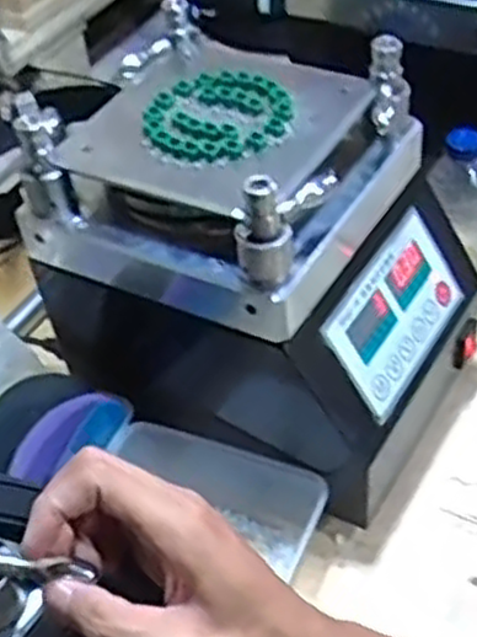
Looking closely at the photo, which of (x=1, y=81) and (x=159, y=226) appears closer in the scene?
(x=159, y=226)

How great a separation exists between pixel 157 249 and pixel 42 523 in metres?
0.272

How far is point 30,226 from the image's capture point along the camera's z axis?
2.127ft

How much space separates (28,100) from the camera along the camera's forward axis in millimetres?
1163

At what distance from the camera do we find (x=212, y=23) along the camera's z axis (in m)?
1.254

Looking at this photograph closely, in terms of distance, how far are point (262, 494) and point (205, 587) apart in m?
0.340

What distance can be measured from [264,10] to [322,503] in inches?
29.17

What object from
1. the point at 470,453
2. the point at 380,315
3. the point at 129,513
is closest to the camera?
the point at 129,513

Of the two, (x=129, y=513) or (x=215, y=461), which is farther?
(x=215, y=461)

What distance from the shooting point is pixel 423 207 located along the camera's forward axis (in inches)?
27.64

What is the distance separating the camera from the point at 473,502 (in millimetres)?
706

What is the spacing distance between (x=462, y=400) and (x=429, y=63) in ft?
1.036

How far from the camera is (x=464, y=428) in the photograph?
2.479ft

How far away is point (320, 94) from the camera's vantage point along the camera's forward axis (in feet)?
2.111

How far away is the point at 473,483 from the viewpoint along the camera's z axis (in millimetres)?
717

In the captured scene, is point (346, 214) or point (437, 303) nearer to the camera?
point (346, 214)

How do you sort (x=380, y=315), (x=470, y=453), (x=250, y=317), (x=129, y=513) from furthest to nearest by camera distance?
(x=470, y=453)
(x=380, y=315)
(x=250, y=317)
(x=129, y=513)

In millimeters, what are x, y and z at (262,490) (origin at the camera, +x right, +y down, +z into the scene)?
(19, 136, 692)

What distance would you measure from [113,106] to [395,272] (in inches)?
9.27

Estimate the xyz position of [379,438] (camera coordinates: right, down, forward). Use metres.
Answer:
(0.101, 0.086, 0.631)

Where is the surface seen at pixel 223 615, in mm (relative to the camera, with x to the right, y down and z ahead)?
(-6, 124, 359)

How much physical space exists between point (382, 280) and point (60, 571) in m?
0.358

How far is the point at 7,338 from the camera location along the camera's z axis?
2.344ft
